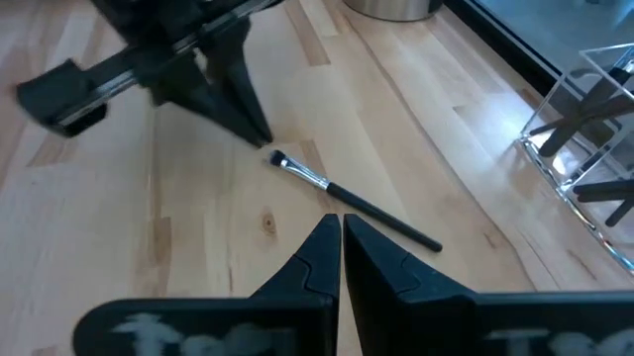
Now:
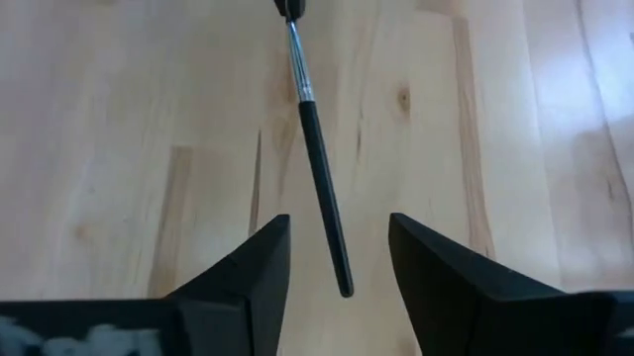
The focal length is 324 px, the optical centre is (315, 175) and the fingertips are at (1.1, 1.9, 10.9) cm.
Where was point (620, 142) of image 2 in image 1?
[482, 199]
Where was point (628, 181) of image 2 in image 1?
[503, 229]
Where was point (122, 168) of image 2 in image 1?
out of view
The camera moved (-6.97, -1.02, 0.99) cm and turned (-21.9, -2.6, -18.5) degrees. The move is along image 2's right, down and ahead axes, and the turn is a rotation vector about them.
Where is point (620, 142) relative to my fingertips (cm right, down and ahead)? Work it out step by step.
In image 1: (482, 199)
Lens distortion: small
Without the rotation = (482, 199) rotated by (21.9, 2.6, 18.5) degrees = (507, 131)
Disparity in x = 507 - 620 = -113 px
Pixels from centre = 507 - 315 = 192 px
Depth = (focal length * move right - pixels from centre * move ahead) / disparity = (324 * (-6.97) - 192 * 0.99) / (-113) = (-2258.28 - 190.08) / (-113) = -2448.36 / (-113) = 21.7 cm
Right of the camera ~ 20.8 cm
Down from the camera ~ -2.2 cm
Offset = (right, down, depth) - fingertips = (20.8, -2.2, 21.7) - (1.1, 1.9, 10.9) = (19.7, -4.1, 10.8) cm
Between the fingers? no
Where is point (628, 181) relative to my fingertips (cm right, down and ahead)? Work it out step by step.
In image 1: (503, 229)
Lens distortion: small
Without the rotation = (503, 229) rotated by (21.9, 2.6, 18.5) degrees = (511, 166)
Disparity in x = 511 - 628 = -117 px
Pixels from centre = 511 - 315 = 196 px
Depth = (focal length * move right - pixels from centre * move ahead) / disparity = (324 * (-6.97) - 196 * 0.99) / (-117) = (-2258.28 - 194.04) / (-117) = -2452.32 / (-117) = 21.0 cm
Right of the camera ~ 20.6 cm
Down from the camera ~ 0.4 cm
Offset = (right, down, depth) - fingertips = (20.6, 0.4, 21.0) - (1.1, 1.9, 10.9) = (19.5, -1.5, 10.1) cm
Between the fingers? no
